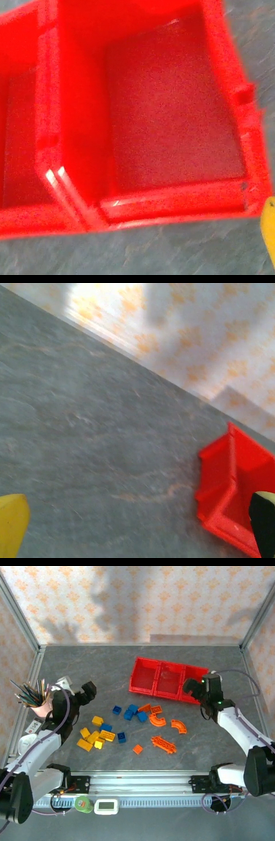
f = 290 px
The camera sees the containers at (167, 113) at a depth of 0.235 metres.
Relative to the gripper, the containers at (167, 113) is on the right.
